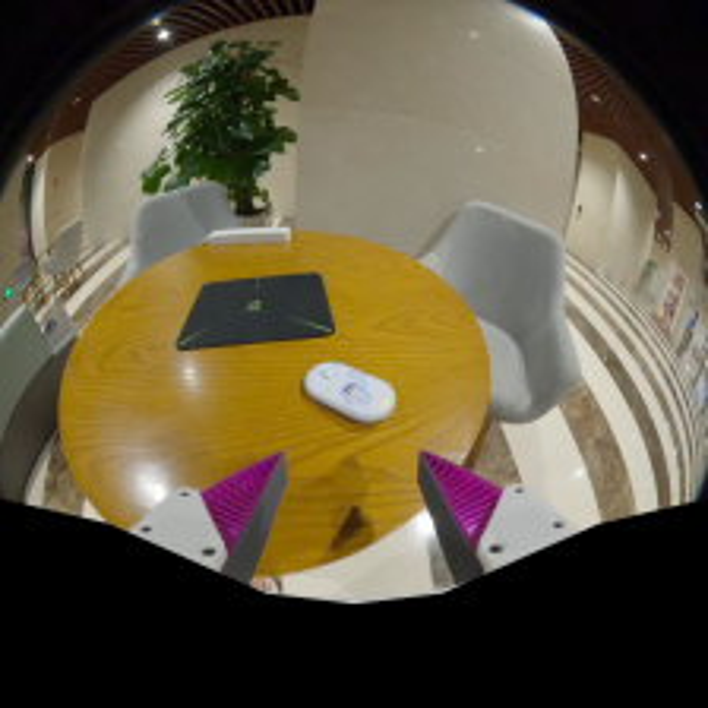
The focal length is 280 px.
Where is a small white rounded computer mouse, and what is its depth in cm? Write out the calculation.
Location: (349, 393)
Edge pixels: (309, 371), (391, 412)
Size in the image = √((391 - 309)² + (412 - 371)²) = 92 px
Real size ≈ 10.7 cm
Distance from the camera = focal length · real size / size in the image = 280 · 10.7 / 92 = 32.6 cm
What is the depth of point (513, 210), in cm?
108.0
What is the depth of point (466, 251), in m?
1.03
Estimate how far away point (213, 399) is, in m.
0.30
